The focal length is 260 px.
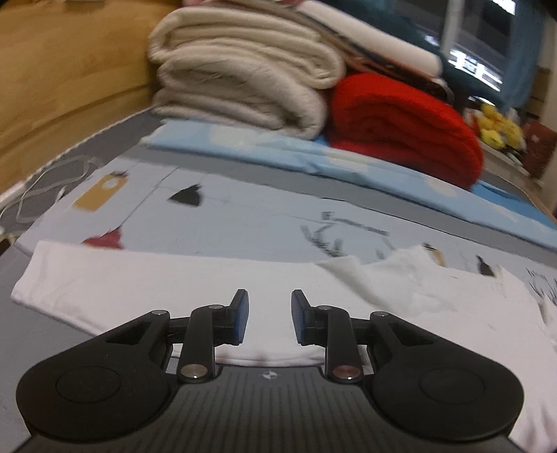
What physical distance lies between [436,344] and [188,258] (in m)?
0.313

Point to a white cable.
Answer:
[52,181]

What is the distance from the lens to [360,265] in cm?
36.9

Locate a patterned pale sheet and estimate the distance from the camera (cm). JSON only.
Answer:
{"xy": [243, 216], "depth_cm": 41.9}

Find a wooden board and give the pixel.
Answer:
[62, 70]

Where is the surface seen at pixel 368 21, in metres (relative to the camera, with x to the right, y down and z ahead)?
(0.321, -0.706, 0.603)

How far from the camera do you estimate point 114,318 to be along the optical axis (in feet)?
0.793

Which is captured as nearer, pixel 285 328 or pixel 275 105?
pixel 285 328

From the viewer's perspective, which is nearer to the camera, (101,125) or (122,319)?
(122,319)

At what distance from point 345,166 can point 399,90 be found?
314mm

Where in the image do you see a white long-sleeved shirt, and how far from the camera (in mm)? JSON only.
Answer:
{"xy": [400, 299], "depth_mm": 334}

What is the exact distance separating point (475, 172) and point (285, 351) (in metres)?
0.837

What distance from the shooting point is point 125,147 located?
0.549 m

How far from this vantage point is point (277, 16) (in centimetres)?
56.0

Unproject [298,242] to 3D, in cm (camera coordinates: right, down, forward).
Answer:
(4.0, 1.4, 39.2)

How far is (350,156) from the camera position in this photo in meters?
0.648

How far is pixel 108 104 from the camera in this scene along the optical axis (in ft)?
1.892

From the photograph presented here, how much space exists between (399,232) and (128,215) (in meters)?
0.488

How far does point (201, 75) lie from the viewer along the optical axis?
63.1 cm

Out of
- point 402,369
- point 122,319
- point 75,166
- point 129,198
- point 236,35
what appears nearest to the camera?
point 402,369

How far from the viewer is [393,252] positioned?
0.412m
